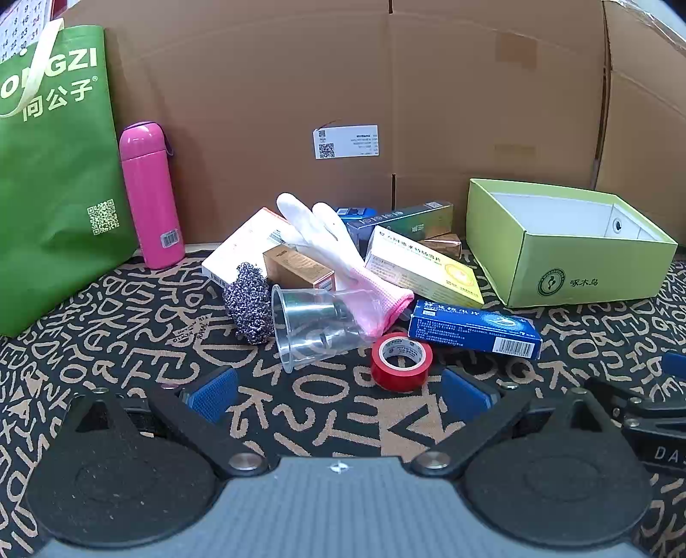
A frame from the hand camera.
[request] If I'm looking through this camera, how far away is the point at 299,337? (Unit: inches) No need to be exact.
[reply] Roughly 9 inches.
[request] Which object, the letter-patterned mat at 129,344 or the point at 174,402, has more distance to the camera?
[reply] The letter-patterned mat at 129,344.
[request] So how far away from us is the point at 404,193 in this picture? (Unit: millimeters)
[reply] Roughly 392 millimeters.
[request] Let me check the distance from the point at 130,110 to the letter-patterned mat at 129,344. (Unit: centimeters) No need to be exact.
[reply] Roughly 32 centimeters.
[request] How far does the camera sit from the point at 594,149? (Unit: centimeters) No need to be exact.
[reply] Roughly 32 centimeters.
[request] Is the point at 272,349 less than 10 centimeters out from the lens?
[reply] No.
